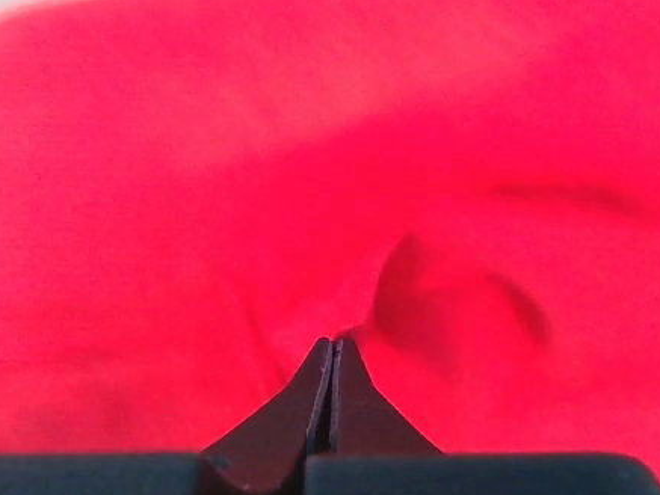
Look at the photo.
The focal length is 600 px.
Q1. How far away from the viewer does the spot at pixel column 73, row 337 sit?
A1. Approximately 22.0 centimeters

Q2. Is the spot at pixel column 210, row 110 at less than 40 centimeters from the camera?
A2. Yes

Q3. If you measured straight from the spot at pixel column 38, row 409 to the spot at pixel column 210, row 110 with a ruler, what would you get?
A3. Approximately 13.6 centimeters

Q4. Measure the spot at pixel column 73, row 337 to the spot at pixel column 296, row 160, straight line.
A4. Approximately 10.8 centimeters

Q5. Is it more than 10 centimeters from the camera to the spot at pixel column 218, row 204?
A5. Yes

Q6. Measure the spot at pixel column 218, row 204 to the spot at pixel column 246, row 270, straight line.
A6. Approximately 2.4 centimeters

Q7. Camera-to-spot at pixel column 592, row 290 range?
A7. Approximately 17.7 centimeters

